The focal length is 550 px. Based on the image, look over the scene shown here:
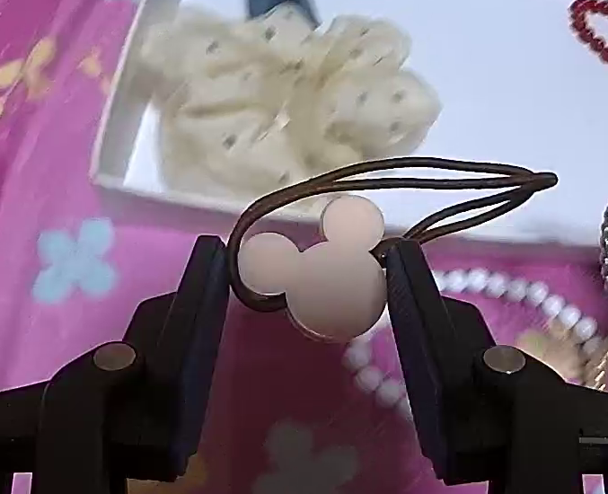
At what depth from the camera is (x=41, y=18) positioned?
0.259 meters

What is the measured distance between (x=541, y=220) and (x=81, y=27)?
24.5 centimetres

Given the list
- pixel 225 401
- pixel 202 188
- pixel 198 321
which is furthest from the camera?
pixel 202 188

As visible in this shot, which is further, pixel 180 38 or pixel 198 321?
pixel 180 38

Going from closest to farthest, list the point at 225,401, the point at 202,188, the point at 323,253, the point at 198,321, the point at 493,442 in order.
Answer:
the point at 493,442 < the point at 198,321 < the point at 323,253 < the point at 225,401 < the point at 202,188

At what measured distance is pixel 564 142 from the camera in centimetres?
25.8

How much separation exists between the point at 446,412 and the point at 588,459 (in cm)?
2.4

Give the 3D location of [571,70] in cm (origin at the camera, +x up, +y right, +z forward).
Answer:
(9.5, 15.6, 28.1)

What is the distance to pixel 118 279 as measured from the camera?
20.7cm

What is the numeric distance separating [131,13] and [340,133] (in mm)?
142

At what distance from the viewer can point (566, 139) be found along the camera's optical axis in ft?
0.848

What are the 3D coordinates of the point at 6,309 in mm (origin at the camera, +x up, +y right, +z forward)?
(-29, -114, 194)

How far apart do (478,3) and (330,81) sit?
147 mm

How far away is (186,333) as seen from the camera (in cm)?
9.0

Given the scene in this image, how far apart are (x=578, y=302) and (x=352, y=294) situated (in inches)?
5.78

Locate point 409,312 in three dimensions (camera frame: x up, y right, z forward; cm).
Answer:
(-1.2, 1.9, 10.2)

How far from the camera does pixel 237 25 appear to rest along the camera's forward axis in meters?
0.227

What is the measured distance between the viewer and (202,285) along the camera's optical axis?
10.3 centimetres

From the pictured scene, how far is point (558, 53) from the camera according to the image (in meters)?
0.286

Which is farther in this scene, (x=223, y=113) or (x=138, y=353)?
(x=223, y=113)

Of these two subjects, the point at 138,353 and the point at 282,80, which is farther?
the point at 282,80

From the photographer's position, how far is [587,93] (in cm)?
27.4

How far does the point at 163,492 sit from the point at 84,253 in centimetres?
9.7
